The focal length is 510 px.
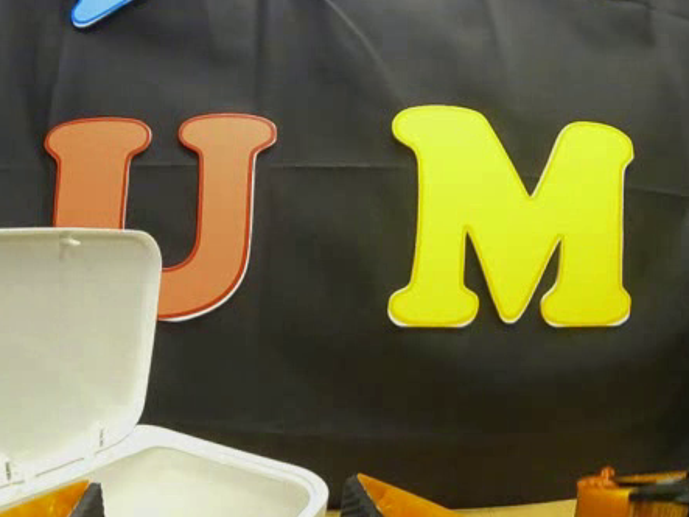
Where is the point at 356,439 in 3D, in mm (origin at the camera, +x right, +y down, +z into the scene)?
(24, 256, 588)

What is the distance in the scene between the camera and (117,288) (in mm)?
312

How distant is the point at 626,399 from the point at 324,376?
45.2cm

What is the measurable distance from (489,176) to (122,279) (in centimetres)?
45.8

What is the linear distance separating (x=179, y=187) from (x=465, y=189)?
13.85 inches

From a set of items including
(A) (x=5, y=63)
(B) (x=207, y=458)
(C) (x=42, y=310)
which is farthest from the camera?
(A) (x=5, y=63)

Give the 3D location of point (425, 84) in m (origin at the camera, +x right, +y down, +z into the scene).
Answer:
(0.114, -0.253, 0.607)

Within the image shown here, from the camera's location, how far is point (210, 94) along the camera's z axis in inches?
23.29

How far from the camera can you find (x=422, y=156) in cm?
59.5

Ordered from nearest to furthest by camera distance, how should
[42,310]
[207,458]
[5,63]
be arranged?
[42,310] → [207,458] → [5,63]

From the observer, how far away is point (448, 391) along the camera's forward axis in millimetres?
595

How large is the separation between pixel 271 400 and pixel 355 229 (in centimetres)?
25.6

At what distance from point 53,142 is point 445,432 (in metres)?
0.677

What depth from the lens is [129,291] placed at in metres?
0.324

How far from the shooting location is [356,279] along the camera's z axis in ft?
1.938

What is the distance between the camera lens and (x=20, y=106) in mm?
563

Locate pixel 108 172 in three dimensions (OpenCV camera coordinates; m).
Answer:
(-0.296, -0.130, 0.573)

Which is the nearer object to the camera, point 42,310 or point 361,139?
point 42,310

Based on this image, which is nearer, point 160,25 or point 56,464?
point 56,464

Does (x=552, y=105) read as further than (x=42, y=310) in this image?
Yes

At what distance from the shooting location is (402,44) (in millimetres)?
609

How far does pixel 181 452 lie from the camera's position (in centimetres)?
34.5

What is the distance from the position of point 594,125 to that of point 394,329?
42.8 cm
